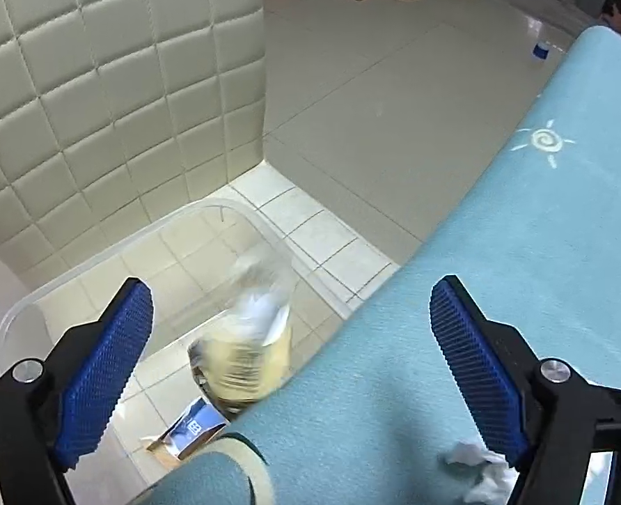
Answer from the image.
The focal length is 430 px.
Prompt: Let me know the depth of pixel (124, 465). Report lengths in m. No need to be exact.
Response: About 0.36 meters.

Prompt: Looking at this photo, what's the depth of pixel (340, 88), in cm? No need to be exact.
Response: About 143 centimeters.

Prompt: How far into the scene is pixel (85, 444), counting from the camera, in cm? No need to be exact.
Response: About 7 centimeters.

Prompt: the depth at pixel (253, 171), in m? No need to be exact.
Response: About 0.61 meters.

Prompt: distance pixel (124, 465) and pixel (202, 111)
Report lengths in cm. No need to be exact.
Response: About 40 centimeters.

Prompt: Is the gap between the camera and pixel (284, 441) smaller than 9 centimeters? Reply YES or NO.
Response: NO.

